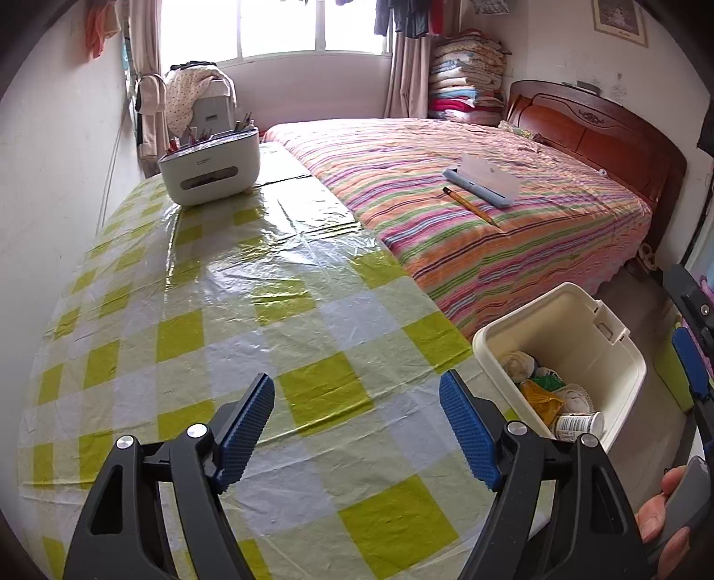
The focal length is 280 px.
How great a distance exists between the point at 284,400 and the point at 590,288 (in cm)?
107.4

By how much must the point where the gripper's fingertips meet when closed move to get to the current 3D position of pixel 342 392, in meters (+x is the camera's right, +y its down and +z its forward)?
(-0.011, 0.031, 0.065)

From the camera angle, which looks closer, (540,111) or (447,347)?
(447,347)

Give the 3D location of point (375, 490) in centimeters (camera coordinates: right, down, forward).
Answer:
(1.1, 11.8, 14.2)

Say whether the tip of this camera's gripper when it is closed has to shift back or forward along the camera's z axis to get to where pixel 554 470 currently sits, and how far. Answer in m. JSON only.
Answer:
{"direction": "back", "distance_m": 0.073}

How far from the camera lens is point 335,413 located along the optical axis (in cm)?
18.3

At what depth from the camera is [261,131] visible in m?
2.095

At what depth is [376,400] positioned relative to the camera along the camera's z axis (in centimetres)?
19.0

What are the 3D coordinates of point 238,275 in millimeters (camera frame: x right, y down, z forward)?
(-137, -31, 295)

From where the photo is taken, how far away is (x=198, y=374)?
20.1 centimetres

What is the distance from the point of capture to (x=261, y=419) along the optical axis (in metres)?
0.101

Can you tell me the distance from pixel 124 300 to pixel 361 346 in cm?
31.6

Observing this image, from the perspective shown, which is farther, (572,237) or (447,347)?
(572,237)

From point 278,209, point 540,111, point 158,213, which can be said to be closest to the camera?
point 278,209

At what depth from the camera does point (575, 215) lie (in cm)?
48.6

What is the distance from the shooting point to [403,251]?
35.6 cm

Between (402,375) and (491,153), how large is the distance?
963 millimetres

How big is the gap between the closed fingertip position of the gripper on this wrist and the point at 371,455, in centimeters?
7.3

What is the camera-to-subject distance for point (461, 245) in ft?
1.153

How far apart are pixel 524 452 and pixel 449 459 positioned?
0.373 feet

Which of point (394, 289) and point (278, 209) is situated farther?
point (278, 209)

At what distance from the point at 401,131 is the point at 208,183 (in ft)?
2.875

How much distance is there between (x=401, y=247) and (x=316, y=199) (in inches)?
7.38

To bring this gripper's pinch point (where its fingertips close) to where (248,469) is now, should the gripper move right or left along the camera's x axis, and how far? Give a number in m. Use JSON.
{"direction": "left", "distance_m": 0.072}

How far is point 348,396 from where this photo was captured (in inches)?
7.60

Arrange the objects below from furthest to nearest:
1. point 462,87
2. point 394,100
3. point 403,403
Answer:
point 394,100 → point 462,87 → point 403,403

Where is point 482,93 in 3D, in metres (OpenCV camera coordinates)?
(1.133, -1.905, 1.744)
